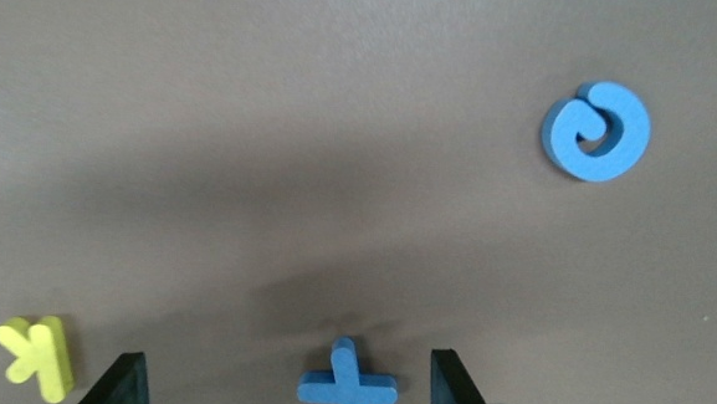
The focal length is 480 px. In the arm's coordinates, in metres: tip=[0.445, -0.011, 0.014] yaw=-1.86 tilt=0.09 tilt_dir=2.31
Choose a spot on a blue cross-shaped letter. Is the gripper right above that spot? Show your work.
Blue cross-shaped letter: at (342, 387)
Spot straight below the gripper: (295, 329)
Offset right in the picture ≈ 0.017 m
Offset up in the picture ≈ -0.020 m
Picture right, in the arm's axes = (cos(yaw), sin(yaw)) = (cos(-1.86), sin(-1.86)) = (-0.285, -0.958)
Picture up, in the arm's axes = (-sin(yaw), cos(yaw)) = (0.958, -0.285)
Move = offset right × picture right + offset up × picture up = 0.017 × (-0.285, -0.958) + (-0.020) × (0.958, -0.285) = (-0.024, -0.011) m
Target = tip + move = (0.445, -0.011) + (-0.024, -0.011) = (0.421, -0.022) m
Distance to move = √((-0.024)² + (-0.011)²) = 0.026 m
Lined up (within 0.02 m)? 0.026 ≥ 0.02, so no
